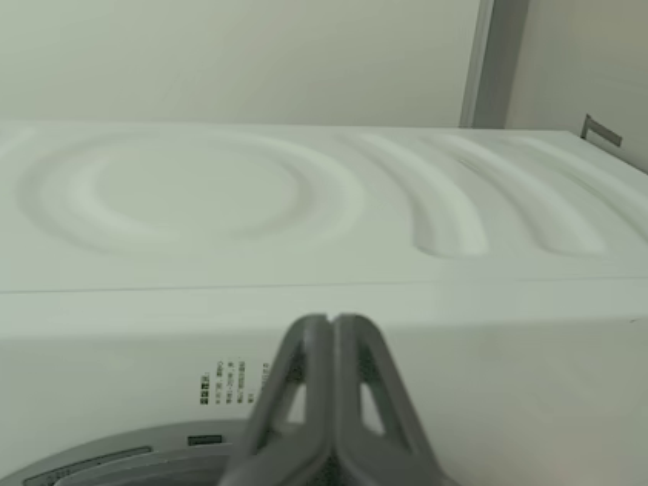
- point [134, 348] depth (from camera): 39.3 centimetres
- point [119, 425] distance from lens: 39.9 centimetres
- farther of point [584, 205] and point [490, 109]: point [490, 109]
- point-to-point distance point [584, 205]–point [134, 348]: 37.0 centimetres
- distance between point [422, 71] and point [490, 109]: 10.9 centimetres
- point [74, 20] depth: 87.2 centimetres
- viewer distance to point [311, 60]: 93.5 centimetres
